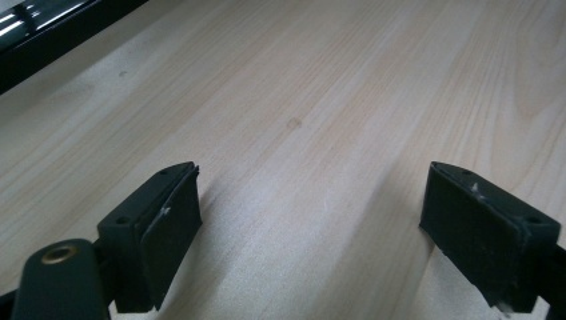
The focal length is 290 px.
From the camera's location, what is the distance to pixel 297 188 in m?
0.108

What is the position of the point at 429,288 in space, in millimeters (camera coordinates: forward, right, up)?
(91, 46, -41)

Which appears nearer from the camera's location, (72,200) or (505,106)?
(72,200)

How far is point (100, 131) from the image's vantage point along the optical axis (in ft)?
0.391

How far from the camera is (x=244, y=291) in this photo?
91 mm

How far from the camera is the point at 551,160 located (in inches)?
4.49

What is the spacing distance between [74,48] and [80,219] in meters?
0.092

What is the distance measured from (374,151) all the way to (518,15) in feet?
0.418

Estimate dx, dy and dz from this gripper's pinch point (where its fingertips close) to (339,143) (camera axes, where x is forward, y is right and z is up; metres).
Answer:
(0.004, 0.013, 0.014)

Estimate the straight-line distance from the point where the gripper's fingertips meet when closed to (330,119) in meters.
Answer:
0.028

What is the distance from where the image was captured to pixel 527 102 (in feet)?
0.421

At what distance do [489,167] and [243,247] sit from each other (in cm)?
9.9

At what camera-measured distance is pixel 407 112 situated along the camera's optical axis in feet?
0.410

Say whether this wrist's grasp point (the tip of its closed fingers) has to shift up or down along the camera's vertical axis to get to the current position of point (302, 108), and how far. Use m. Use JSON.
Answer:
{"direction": "up", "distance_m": 0.030}

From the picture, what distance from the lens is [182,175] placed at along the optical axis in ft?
0.261

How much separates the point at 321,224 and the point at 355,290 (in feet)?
0.076

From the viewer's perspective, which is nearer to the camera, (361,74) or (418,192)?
(418,192)

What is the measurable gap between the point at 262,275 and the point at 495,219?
0.217 ft

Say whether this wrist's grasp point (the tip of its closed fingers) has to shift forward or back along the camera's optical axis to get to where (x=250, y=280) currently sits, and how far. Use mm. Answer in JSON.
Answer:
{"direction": "back", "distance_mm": 21}

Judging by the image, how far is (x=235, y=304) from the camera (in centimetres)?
8.9

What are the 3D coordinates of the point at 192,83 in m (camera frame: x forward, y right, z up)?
(0.132, -0.041, 0.035)

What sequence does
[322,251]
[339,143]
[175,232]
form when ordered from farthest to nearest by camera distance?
[339,143], [322,251], [175,232]

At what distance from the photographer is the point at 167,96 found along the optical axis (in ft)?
0.421

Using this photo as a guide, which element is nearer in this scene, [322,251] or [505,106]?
[322,251]

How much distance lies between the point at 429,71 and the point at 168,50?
127 mm

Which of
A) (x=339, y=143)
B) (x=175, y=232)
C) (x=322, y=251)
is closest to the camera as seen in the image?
(x=175, y=232)

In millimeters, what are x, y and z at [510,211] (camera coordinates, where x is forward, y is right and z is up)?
(65, 51, -12)
